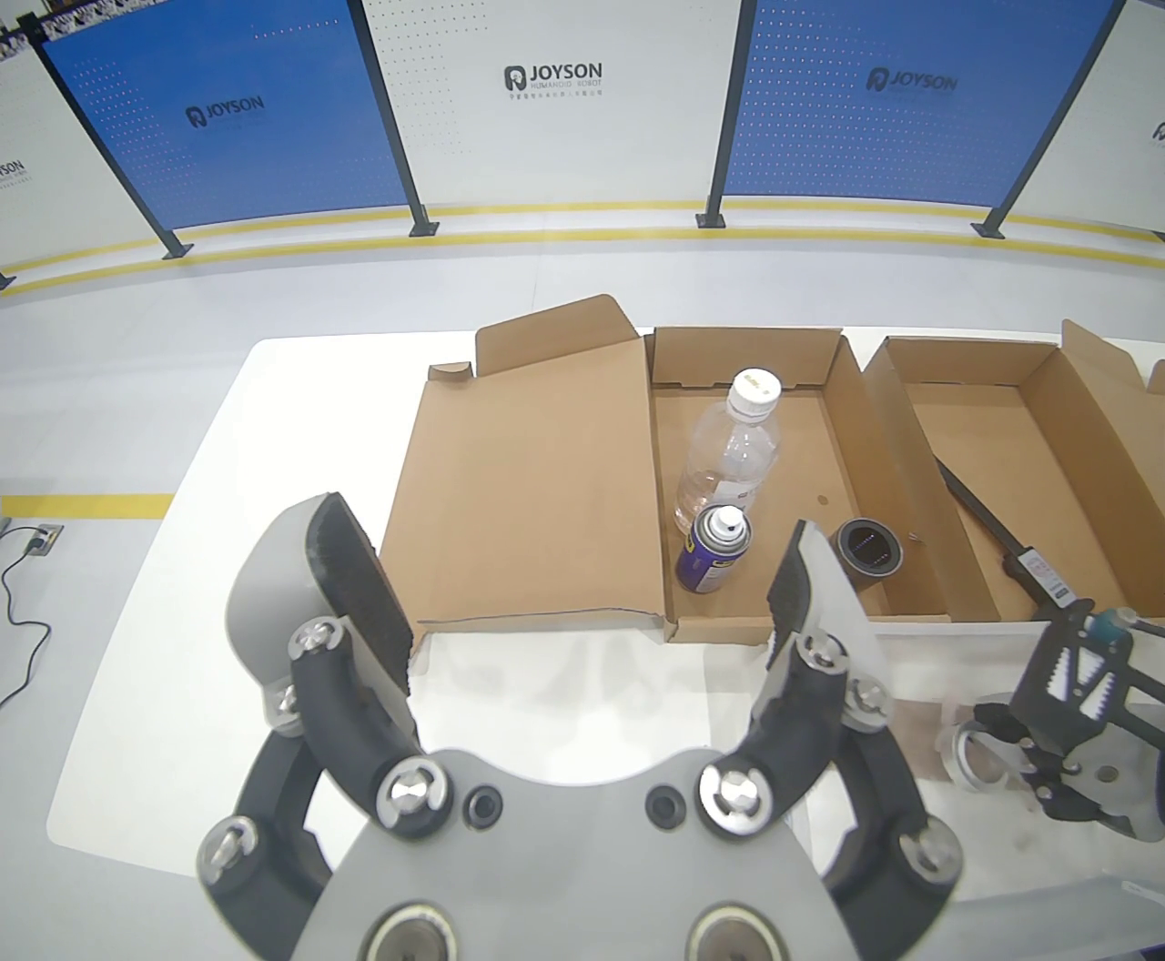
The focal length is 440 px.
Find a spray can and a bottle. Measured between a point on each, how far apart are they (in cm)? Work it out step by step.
Spray can: at (717, 539), depth: about 31.2 cm
Bottle: at (734, 449), depth: about 30.3 cm
Gap across the image: about 6.4 cm
Depth gap = 31.2 - 30.3 = 0.9 cm
Distance = sqrt(gap across the image^2 + depth gap^2) = sqrt(6.4^2 + 0.9^2) = 6.5 cm
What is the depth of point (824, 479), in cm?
44.7
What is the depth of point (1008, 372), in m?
0.48
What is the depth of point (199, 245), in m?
2.32
